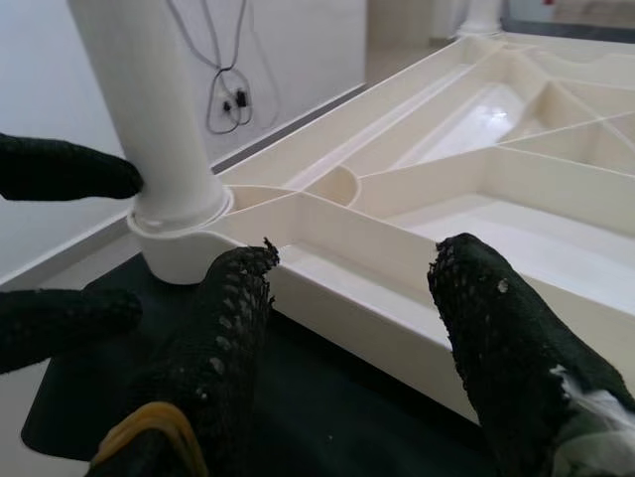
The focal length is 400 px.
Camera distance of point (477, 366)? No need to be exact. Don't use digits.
seven centimetres
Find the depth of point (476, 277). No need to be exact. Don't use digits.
eight centimetres
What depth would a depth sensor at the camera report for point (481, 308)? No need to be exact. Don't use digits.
seven centimetres
